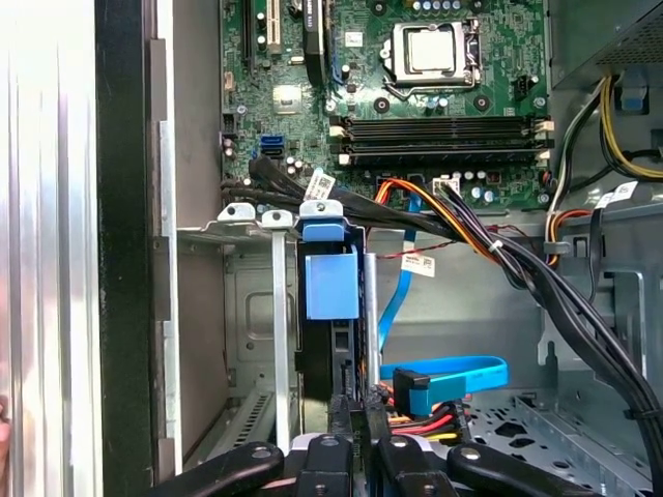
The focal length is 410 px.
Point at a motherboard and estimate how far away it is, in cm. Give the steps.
Position in the image: (369, 92)
Edges: (222, 105), (546, 105)
Apparent size = 546 − 222 = 324 px
True size ≈ 24.2 cm
Distance from the camera = focal length × true size ÷ apparent size = 410 × 24.2 ÷ 324 = 30.6 cm
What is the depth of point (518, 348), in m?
0.32
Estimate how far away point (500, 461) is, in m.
0.10
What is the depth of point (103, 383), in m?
0.15
